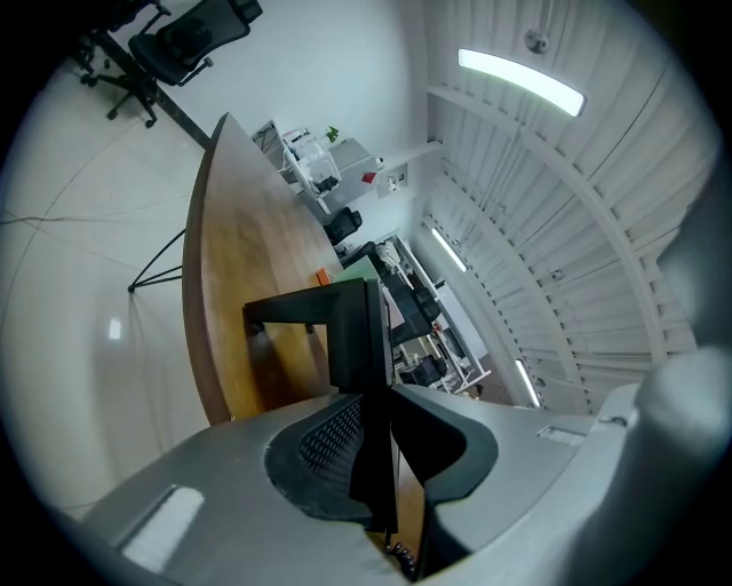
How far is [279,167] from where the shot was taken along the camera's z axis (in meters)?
1.49

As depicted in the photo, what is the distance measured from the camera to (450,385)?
2974 millimetres

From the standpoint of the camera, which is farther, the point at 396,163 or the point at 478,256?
the point at 478,256

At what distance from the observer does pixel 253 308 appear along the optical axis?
11.7 centimetres

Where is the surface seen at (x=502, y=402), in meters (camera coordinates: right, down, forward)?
(3.289, 2.662, 3.193)

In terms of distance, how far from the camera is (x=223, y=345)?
0.08 metres

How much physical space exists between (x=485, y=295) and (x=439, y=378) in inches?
83.86

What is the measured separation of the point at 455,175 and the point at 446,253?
192.7 cm

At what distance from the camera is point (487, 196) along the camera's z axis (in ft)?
6.38

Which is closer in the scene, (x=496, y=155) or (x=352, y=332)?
(x=352, y=332)

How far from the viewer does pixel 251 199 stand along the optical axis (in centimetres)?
20.2

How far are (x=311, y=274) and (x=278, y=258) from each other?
0.10 metres

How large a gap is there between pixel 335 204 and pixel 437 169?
201.3 centimetres

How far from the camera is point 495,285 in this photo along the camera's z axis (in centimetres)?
285.2

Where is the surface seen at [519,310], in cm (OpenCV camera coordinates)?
(262.4, 29.1, 243.3)

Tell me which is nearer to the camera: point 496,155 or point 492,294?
point 496,155

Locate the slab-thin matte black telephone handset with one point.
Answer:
(368,459)

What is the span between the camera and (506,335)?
9.808ft
